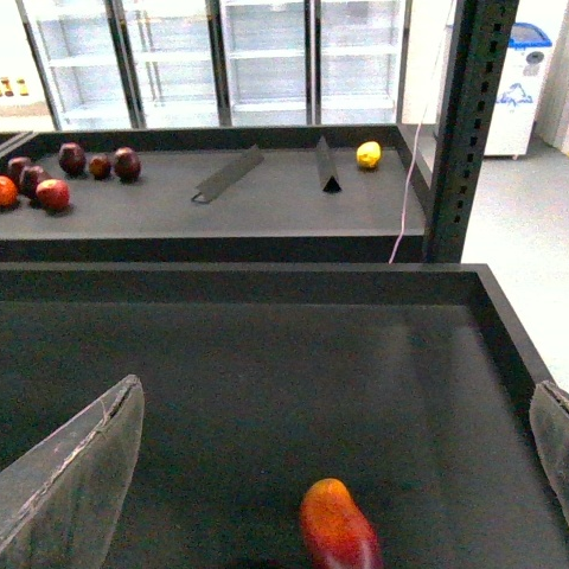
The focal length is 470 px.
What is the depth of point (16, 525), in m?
0.06
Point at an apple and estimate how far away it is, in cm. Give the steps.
Pixel: (53, 195)
Endpoints: (36, 195), (69, 195)
Apparent size = 69 - 36 = 33 px
Physical size ≈ 7.8 cm
Depth = focal length × physical size / apparent size = 470 × 7.8 / 33 = 111.1 cm
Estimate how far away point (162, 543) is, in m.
0.48
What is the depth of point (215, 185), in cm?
125.1
